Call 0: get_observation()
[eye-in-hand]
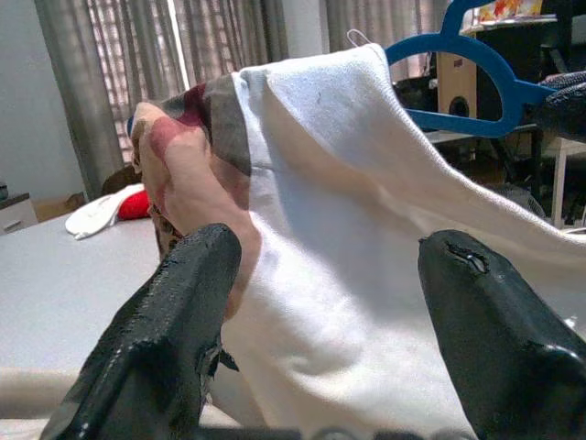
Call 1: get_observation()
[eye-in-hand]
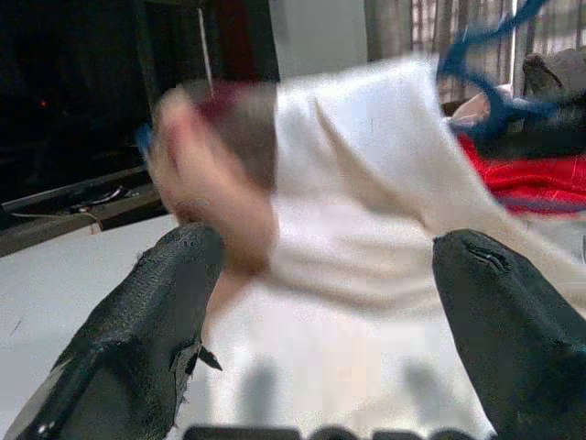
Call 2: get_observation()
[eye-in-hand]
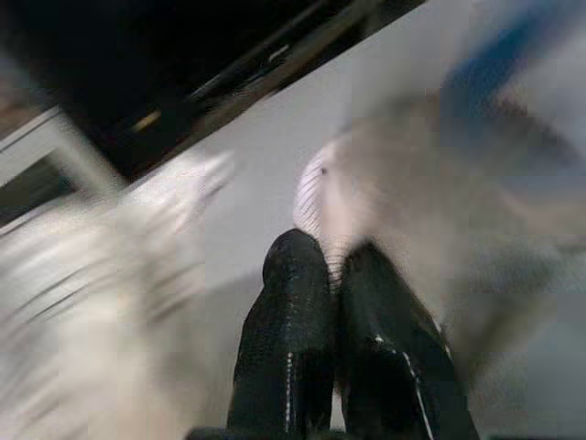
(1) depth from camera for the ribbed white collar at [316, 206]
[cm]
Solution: 8.6
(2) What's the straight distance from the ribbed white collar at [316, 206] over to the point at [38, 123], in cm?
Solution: 108.0
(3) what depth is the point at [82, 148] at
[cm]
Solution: 98.4
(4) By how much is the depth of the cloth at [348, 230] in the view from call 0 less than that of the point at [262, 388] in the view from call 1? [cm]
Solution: 4.4
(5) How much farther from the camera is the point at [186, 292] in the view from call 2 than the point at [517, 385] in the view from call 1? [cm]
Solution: 19.9
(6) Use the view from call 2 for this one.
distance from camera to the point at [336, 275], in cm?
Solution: 7.5
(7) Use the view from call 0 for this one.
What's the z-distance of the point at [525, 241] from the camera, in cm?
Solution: 14.1
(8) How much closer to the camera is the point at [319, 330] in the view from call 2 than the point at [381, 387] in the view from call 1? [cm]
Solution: 14.5
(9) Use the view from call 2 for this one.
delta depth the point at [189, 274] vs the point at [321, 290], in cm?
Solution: 22.0
